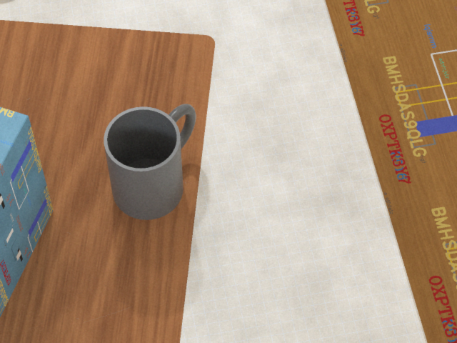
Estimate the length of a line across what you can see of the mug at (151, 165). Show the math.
Physical size ≈ 10.8 cm
Endpoints: (148, 107), (155, 218)
Size in pixels = sqrt((155 - 148)^2 + (218 - 107)^2) = 111 px
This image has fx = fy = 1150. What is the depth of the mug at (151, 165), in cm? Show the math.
Distance = focal length * physical size / size in pixels = 1150 * 10.8 / 111 = 111.9 cm
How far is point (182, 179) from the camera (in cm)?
107.7
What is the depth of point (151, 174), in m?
1.01
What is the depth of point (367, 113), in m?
2.21
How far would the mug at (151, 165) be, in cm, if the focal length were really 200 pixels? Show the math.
Distance = focal length * physical size / size in pixels = 200 * 10.8 / 111 = 19.5 cm
